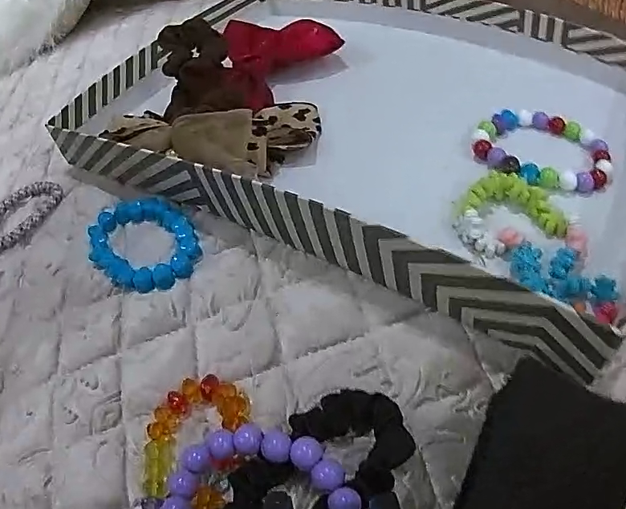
| depth to the point at (221, 467) | 13.9 cm. |
| depth to the point at (169, 182) | 23.5 cm. |
| depth to the point at (395, 217) | 21.5 cm. |
| depth to the point at (512, 466) | 11.3 cm. |
| depth to the point at (136, 437) | 16.3 cm. |
| depth to the point at (298, 126) | 26.8 cm. |
